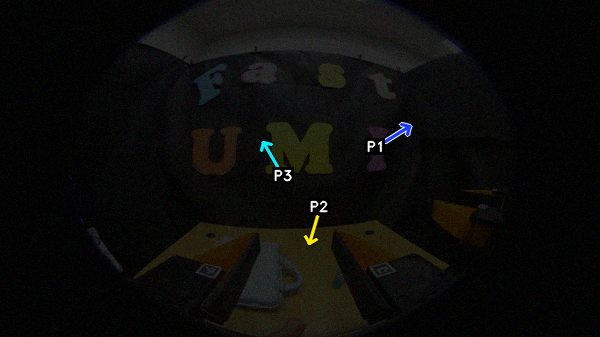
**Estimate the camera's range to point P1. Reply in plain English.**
The camera is 74.5 centimetres from point P1.

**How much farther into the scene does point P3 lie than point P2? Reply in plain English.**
Roughly 13.1 centimetres.

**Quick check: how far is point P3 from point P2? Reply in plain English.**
Approximately 59.5 centimetres.

